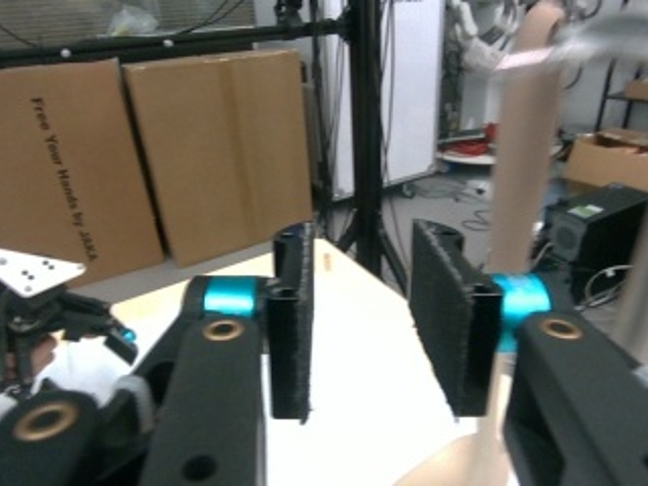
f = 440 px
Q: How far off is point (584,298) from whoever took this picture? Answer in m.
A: 1.612
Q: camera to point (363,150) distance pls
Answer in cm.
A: 150.8
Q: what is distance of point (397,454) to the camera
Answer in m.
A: 0.442
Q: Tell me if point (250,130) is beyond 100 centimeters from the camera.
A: Yes.
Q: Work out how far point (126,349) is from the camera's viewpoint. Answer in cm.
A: 46.1
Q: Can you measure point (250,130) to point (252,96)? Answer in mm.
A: 150
